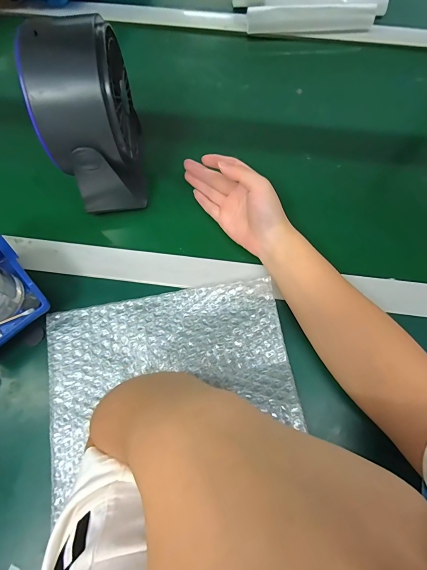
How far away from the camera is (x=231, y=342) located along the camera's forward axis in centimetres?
36.2

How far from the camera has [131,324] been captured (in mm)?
365

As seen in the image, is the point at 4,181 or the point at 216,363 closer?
the point at 216,363

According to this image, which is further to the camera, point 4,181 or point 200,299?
point 4,181

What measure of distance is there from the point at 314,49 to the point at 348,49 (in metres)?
0.052

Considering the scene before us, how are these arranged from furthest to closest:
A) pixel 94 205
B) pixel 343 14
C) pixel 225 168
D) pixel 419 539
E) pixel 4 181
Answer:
pixel 343 14, pixel 4 181, pixel 94 205, pixel 225 168, pixel 419 539

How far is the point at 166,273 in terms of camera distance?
1.301 feet

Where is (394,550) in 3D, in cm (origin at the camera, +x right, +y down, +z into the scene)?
(3.9, 5.8, 7.2)

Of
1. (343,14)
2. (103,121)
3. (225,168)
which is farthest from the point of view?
(343,14)

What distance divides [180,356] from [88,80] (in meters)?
0.272

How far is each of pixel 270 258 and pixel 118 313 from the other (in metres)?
0.181

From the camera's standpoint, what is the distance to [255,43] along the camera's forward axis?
53.1 cm

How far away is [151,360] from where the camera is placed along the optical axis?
0.355 metres

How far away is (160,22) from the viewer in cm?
55.0

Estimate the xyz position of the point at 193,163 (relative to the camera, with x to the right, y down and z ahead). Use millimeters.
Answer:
(-24, -144, 393)

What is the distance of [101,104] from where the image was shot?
293 millimetres

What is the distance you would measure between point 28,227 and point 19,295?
0.350 ft

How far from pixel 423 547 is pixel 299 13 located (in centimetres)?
66.9

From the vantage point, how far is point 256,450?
0.333 ft

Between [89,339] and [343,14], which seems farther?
[343,14]

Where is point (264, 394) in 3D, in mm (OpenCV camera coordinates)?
(52, 112, 340)

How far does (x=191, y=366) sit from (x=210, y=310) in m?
0.064

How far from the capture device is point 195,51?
20.97 inches
